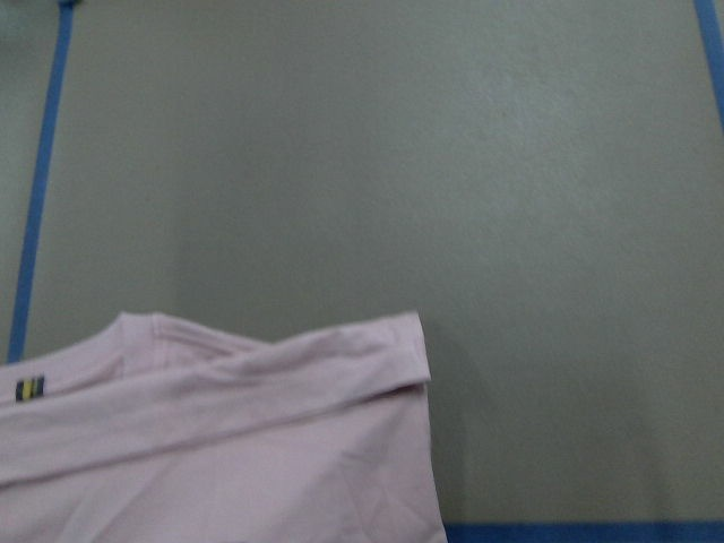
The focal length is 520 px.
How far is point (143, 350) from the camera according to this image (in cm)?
28.3

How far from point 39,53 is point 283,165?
20.2 centimetres

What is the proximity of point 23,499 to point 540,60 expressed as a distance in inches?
14.46

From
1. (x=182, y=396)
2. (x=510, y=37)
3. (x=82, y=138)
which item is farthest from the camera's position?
(x=82, y=138)

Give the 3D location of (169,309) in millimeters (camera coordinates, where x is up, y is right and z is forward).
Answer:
(-22, -108, 290)

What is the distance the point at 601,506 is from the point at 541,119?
0.643 feet

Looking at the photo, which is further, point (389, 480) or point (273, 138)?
point (273, 138)

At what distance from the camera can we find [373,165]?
11.62 inches

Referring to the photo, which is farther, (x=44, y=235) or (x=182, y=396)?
(x=44, y=235)

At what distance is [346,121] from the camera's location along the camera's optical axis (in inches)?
12.03

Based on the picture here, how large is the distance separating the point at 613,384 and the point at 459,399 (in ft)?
0.236

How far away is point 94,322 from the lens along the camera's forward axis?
0.969 feet

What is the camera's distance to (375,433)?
0.246m

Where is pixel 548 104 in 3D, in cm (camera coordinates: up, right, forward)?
(9.1, 10.2, 28.9)

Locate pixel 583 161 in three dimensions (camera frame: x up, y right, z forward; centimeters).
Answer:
(5.8, 11.6, 27.7)

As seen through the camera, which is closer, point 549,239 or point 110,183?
point 549,239

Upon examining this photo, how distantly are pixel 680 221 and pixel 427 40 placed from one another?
17.3 cm

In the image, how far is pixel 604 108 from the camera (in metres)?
0.283

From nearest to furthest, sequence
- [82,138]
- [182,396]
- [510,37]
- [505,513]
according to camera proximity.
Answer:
[505,513], [182,396], [510,37], [82,138]

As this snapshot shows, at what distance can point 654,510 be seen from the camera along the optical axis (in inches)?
9.02

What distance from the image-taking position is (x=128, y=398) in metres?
0.274

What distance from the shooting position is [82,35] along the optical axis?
354mm

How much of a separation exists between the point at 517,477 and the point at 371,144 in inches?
7.46
